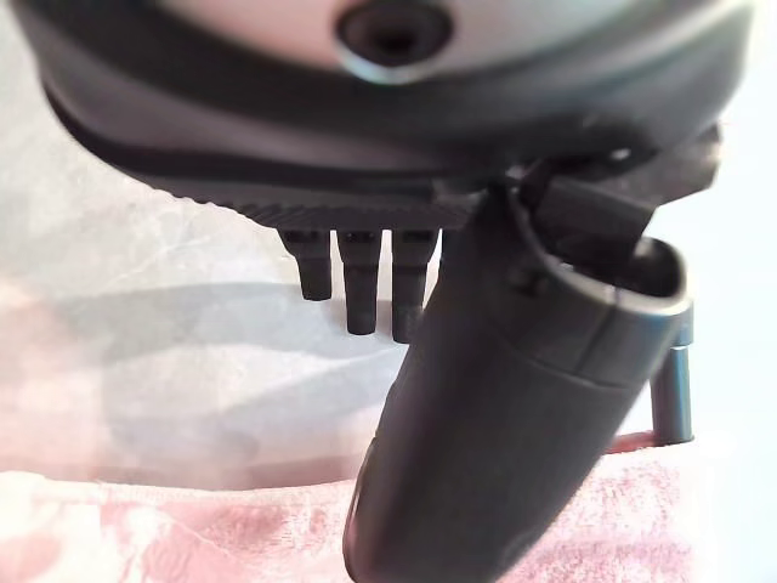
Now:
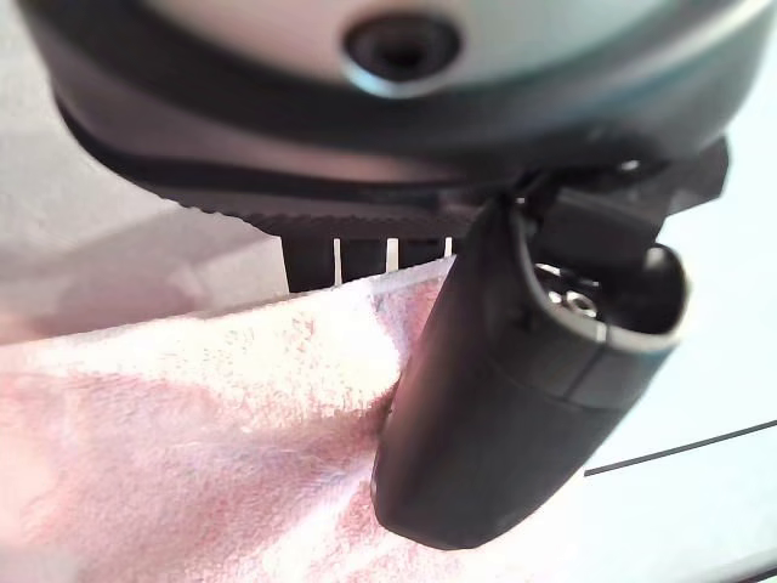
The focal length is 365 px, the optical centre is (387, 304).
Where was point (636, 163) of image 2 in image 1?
on the gripper
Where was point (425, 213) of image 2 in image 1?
on the gripper
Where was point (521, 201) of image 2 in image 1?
on the gripper
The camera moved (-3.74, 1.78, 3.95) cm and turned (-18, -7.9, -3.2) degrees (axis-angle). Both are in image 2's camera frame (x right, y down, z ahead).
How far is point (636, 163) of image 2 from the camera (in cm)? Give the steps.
In image 1: it moves with the camera, so can't triangulate
Depth by eye ≈ 5.8 cm
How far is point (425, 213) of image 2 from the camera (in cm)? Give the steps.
In image 1: it moves with the camera, so can't triangulate
Depth by eye ≈ 6.5 cm
